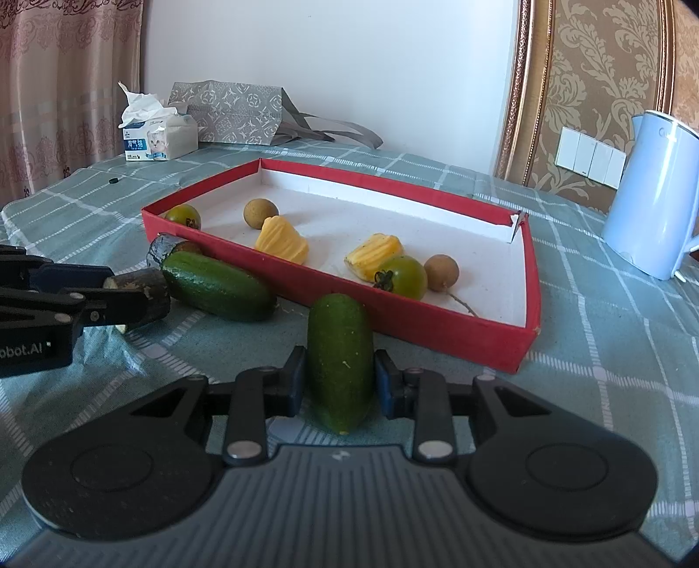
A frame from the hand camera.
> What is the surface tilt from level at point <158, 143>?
~88 deg
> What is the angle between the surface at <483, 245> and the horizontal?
~3 deg
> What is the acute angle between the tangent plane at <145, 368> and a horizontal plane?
~0 deg
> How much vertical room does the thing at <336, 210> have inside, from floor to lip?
~1.3 inches
